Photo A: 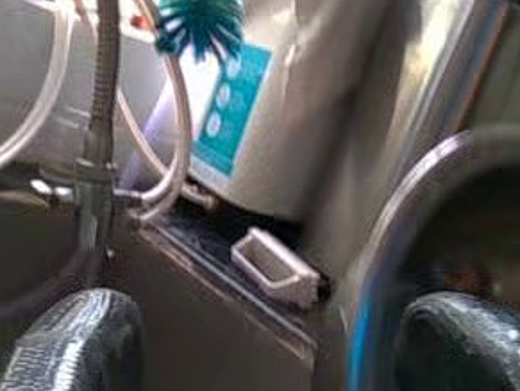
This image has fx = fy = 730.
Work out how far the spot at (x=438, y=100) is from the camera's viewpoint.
514 millimetres
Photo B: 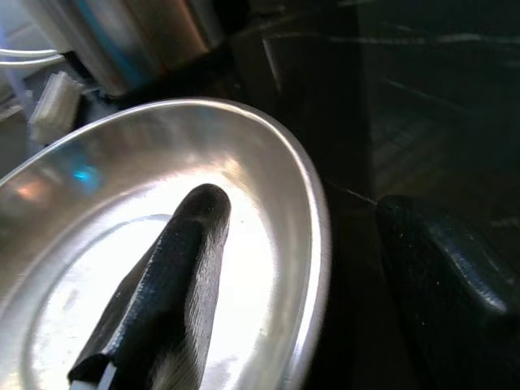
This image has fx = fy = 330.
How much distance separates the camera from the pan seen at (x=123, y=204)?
178 millimetres
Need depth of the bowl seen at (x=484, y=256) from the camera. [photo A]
197 millimetres
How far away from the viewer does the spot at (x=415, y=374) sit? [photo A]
98 millimetres
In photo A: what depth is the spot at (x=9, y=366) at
70 millimetres
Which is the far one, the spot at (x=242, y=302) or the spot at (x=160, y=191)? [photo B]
The spot at (x=160, y=191)
